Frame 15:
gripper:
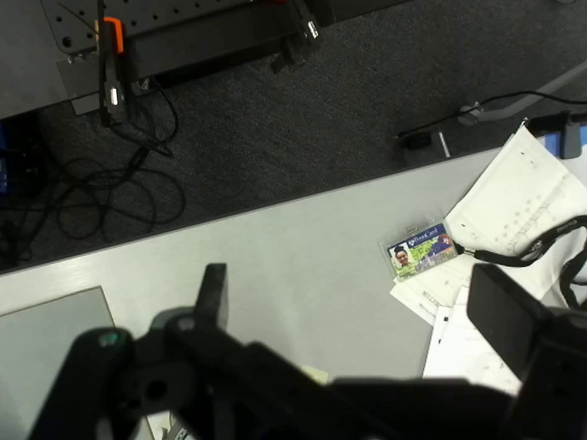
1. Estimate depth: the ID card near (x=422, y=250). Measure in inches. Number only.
25.4
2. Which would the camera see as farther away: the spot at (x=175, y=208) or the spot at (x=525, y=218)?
spot at (x=175, y=208)
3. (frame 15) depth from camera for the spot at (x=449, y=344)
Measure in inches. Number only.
27.6
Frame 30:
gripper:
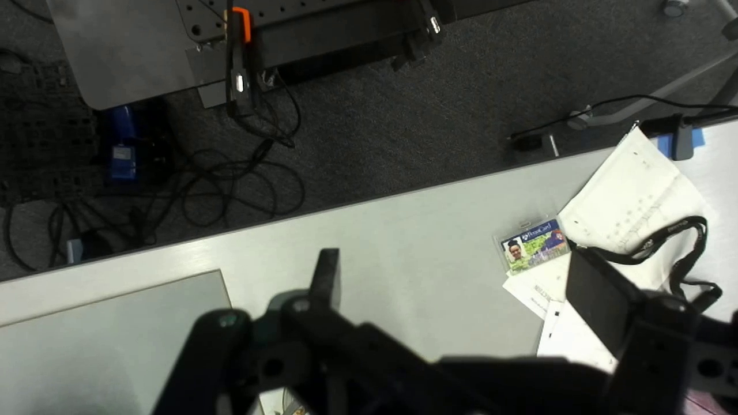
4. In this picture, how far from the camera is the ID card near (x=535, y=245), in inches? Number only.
23.9
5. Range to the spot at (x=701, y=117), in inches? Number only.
24.3
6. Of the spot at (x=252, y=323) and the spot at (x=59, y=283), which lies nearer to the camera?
spot at (x=252, y=323)
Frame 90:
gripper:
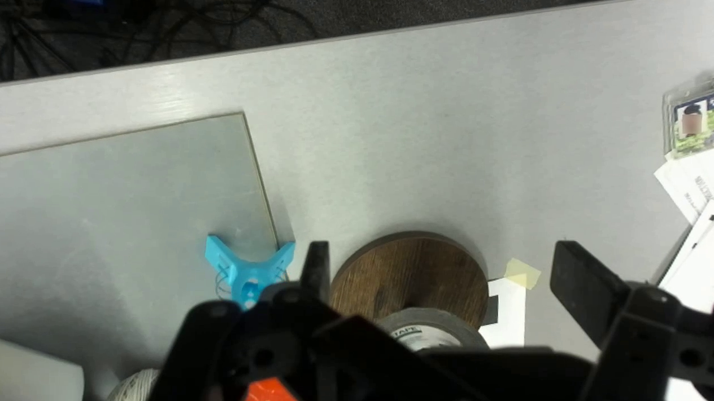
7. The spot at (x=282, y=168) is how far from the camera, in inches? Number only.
14.2
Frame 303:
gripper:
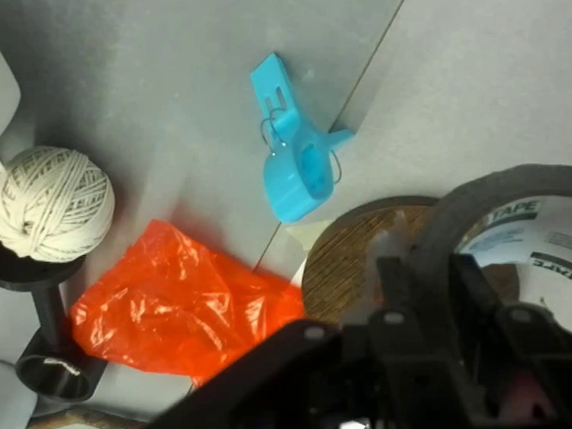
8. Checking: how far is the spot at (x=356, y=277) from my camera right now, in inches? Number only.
17.4
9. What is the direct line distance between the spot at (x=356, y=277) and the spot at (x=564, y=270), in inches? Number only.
9.6
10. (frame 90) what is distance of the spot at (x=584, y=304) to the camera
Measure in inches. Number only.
5.4
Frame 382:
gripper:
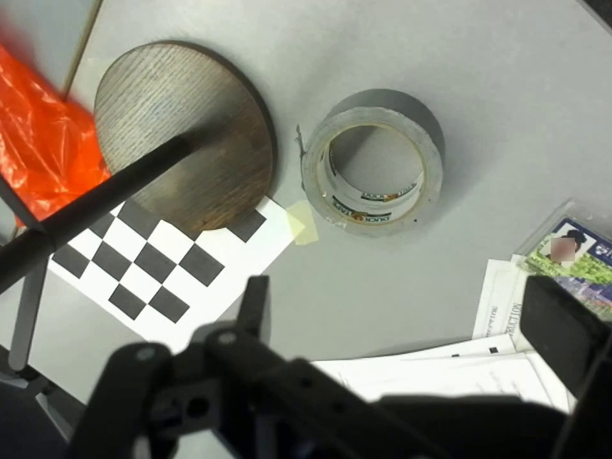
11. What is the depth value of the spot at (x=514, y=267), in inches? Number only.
15.4
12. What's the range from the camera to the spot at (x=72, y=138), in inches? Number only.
17.3
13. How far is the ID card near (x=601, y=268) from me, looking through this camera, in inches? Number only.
14.0
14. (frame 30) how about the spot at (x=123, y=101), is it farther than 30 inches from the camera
no
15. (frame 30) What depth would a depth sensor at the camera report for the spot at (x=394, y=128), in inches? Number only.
48.7
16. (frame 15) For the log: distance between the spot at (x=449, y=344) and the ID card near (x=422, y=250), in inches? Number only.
6.6
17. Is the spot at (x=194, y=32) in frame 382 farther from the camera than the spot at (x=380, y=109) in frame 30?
no
